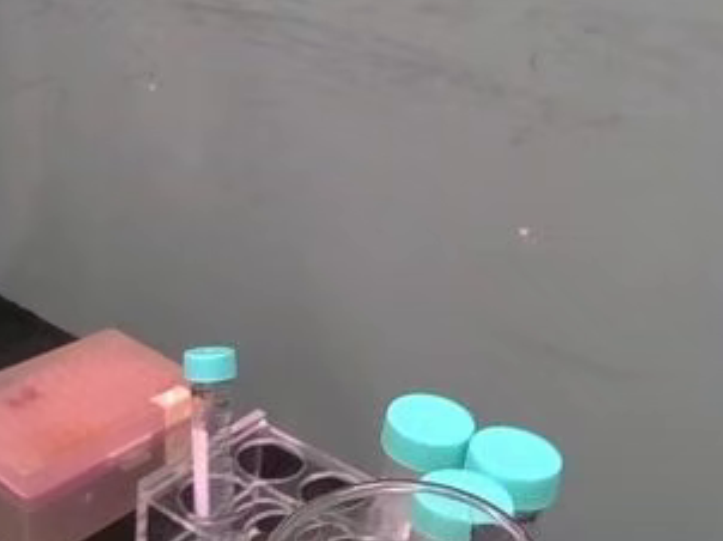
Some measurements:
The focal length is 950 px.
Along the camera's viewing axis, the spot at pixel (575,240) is 0.72 metres out.
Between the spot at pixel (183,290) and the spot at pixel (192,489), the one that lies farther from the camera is the spot at pixel (183,290).
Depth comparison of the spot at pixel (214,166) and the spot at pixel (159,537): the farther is the spot at pixel (214,166).
